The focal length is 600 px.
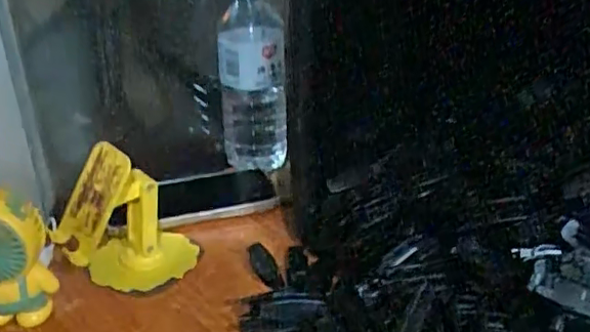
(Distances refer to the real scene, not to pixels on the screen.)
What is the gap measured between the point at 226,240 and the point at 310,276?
4.65 inches

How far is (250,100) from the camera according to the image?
62.7 cm

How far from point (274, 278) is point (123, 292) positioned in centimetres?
12.2

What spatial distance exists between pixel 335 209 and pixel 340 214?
0.01 m

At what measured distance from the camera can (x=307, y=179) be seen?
58.2 centimetres

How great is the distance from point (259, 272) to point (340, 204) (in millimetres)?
92

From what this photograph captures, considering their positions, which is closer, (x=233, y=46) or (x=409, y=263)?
(x=409, y=263)

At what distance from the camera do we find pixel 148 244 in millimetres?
499

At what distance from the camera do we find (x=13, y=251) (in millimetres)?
407

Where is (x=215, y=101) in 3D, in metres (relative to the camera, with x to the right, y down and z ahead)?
(-0.089, -0.072, 0.665)

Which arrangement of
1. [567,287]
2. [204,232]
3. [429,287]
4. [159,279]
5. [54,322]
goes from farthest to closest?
[204,232]
[159,279]
[54,322]
[429,287]
[567,287]

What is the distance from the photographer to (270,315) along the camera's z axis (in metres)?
0.43

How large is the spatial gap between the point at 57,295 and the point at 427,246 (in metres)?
0.28

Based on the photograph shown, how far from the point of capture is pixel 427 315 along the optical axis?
0.37 m

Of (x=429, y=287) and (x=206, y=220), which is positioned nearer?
(x=429, y=287)

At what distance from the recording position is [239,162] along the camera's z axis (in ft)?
2.20

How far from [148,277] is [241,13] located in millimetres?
290

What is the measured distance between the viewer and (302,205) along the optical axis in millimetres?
555

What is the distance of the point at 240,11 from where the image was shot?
0.62 metres

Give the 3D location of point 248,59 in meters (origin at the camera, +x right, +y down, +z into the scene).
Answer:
(-0.047, -0.108, 0.602)

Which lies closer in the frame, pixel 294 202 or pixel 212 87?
pixel 294 202

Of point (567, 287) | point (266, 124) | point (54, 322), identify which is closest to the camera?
point (567, 287)

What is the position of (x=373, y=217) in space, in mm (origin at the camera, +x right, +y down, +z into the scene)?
(61, 41, 476)
